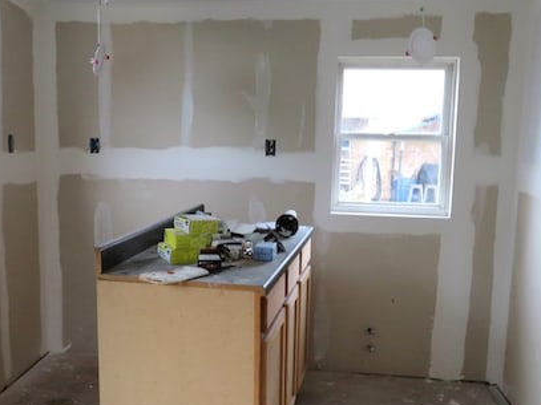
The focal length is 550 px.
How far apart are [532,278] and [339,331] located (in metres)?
1.21

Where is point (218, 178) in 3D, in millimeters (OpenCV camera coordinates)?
(-347, -158, 3617)

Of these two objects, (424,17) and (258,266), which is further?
(424,17)

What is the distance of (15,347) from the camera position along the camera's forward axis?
333 centimetres

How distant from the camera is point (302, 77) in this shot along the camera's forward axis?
3.50 m

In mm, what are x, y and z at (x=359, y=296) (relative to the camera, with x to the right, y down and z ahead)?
(577, 616, 3589)

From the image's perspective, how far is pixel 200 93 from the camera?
11.7ft

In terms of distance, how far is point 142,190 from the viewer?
3660mm

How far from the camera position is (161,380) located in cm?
207

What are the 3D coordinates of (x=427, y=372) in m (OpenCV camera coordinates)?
(1.02, 1.12, 3.63)

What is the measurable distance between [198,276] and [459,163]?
2.05 m

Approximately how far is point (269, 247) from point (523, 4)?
2.18 metres

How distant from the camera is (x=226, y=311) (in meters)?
2.00

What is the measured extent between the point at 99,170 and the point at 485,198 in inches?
98.8

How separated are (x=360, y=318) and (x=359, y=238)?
0.53 m

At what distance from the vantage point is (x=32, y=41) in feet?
11.4

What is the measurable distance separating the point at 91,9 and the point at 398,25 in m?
1.97

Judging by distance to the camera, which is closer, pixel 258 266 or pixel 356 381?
pixel 258 266

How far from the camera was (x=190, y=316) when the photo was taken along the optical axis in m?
2.02

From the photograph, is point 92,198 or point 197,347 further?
point 92,198

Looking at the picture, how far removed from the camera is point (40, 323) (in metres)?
3.70
